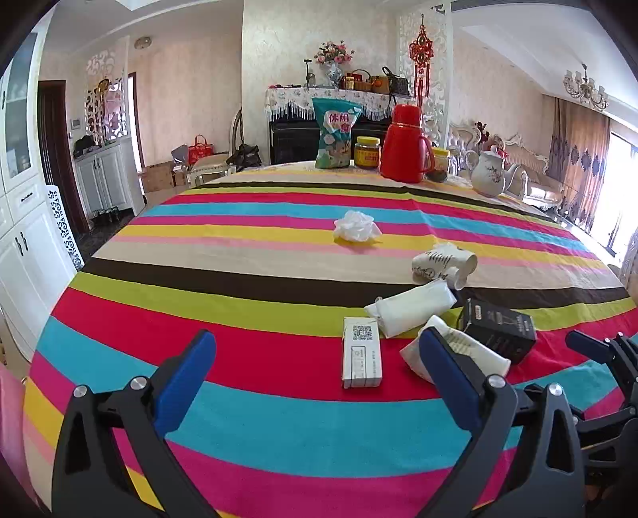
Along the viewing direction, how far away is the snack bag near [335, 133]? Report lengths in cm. I'd estimate 66.9 cm.
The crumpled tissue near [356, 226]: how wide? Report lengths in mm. Around 47 mm, I'd say.
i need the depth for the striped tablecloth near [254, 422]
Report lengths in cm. About 15.1 cm.
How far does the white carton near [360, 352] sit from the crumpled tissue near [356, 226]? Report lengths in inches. About 8.2 in.
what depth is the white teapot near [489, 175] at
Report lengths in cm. 59.1 cm, roughly.
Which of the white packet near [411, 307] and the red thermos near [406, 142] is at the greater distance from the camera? I'd go with the red thermos.
